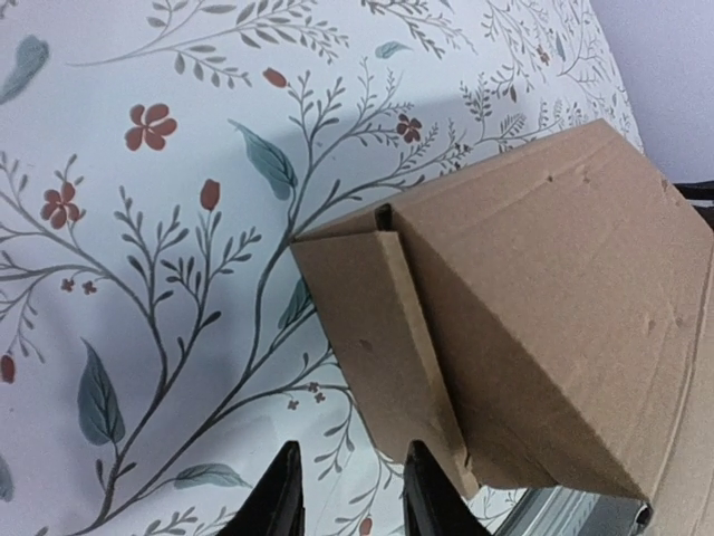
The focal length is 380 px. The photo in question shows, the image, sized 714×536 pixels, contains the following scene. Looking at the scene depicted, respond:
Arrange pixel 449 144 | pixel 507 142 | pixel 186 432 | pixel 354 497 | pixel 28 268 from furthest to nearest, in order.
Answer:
1. pixel 507 142
2. pixel 449 144
3. pixel 354 497
4. pixel 186 432
5. pixel 28 268

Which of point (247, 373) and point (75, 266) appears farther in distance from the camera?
point (247, 373)

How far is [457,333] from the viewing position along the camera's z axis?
0.273ft

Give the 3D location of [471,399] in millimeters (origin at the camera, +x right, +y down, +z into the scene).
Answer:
(30, 34, 89)

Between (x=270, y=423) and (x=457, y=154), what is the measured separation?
0.143 meters

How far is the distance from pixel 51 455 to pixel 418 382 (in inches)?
4.39

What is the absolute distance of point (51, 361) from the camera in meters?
0.082

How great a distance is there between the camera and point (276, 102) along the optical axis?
0.124 metres

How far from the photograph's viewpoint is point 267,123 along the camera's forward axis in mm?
122

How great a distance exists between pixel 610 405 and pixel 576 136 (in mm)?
123

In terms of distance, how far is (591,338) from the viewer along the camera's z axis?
0.246 feet

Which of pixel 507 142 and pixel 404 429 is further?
pixel 507 142

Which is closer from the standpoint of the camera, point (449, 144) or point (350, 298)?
point (350, 298)

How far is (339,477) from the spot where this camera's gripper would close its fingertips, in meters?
0.051

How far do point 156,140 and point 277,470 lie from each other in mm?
98

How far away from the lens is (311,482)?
126 millimetres

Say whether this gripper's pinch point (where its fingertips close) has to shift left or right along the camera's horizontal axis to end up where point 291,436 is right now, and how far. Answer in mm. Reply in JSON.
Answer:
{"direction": "left", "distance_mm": 22}

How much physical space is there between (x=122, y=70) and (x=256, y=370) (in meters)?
0.106

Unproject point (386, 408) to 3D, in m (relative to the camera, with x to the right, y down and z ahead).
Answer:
(0.011, 0.047, 0.117)

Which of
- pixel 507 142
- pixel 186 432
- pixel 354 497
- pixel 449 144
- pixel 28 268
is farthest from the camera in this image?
pixel 507 142

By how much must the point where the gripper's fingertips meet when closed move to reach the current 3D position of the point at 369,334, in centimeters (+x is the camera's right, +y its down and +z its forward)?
(0.4, -3.3, 1.2)

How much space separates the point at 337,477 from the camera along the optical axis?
13.2cm

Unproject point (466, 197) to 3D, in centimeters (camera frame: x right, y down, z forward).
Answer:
(2.9, -1.7, 9.3)

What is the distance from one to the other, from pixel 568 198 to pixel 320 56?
10.5 cm

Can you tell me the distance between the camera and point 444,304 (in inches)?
3.26

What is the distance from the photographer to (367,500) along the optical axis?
139 mm

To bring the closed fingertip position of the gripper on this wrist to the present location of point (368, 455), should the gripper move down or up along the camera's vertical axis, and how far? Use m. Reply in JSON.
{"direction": "down", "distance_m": 0.025}
